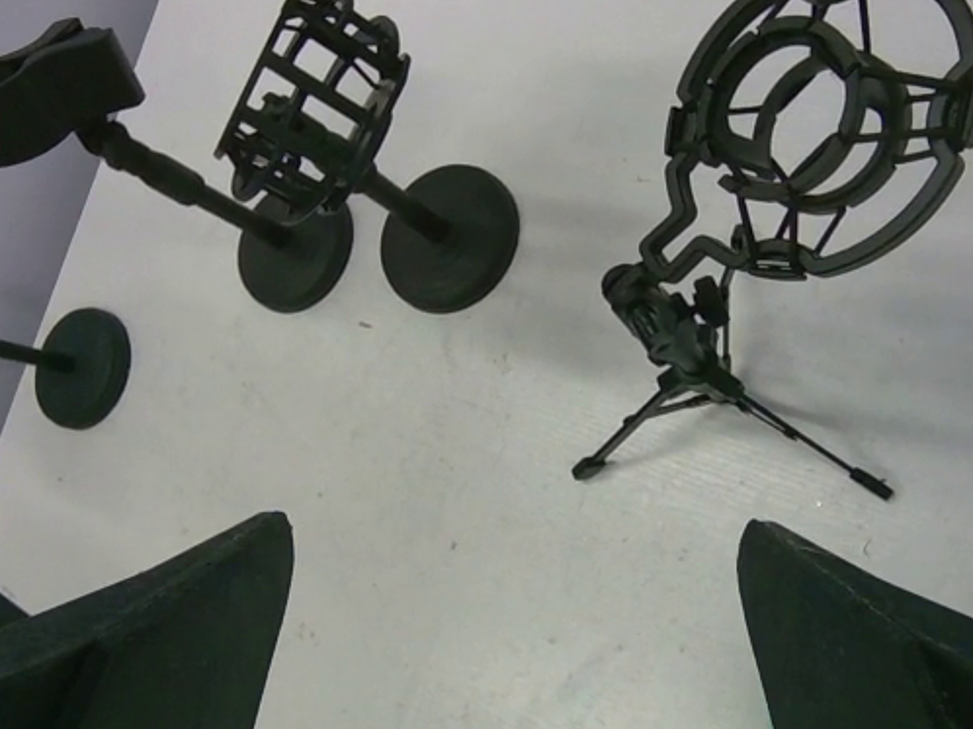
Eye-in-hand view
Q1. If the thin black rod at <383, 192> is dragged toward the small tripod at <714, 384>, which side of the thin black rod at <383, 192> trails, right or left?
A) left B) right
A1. A

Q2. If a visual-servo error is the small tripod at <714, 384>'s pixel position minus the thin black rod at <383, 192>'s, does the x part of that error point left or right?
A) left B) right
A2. B

